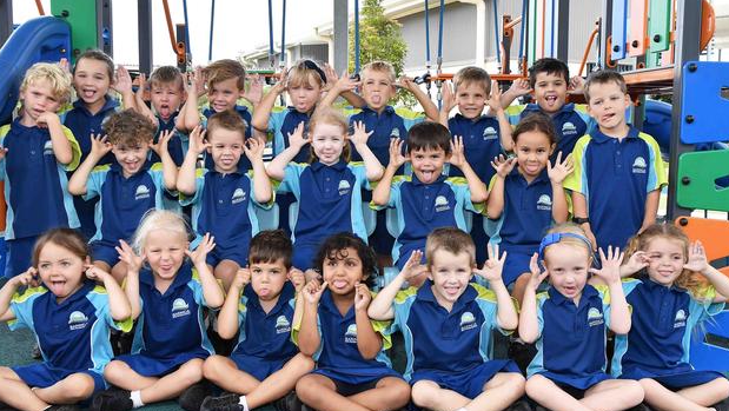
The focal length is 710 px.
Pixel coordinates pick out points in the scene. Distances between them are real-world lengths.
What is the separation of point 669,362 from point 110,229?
2.66m

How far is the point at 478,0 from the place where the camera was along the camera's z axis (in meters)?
16.7

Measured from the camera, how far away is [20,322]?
2934 mm

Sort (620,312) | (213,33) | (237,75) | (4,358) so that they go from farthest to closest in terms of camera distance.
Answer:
(213,33)
(237,75)
(4,358)
(620,312)

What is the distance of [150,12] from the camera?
531 centimetres

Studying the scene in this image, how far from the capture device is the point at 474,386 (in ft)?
8.83

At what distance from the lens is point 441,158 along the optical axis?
346 centimetres

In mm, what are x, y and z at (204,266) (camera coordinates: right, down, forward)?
(-665, 254, 2928)

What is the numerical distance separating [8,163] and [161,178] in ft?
2.73

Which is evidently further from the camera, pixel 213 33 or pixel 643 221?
pixel 213 33

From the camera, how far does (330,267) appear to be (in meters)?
2.90

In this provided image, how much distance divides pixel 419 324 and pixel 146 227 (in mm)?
1244

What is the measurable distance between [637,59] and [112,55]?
351 cm

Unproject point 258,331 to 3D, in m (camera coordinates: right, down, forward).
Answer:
(-0.45, 0.53, 2.96)

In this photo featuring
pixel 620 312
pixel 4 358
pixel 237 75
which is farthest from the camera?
pixel 237 75

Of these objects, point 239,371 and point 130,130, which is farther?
point 130,130

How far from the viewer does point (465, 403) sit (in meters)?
2.61

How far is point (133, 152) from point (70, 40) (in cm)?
151

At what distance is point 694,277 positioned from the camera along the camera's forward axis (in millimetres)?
2891

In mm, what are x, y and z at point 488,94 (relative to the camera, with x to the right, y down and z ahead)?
(718, -643, 4101)

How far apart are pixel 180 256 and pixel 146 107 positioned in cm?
165

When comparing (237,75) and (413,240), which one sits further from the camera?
(237,75)

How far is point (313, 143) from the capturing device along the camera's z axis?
3.58m
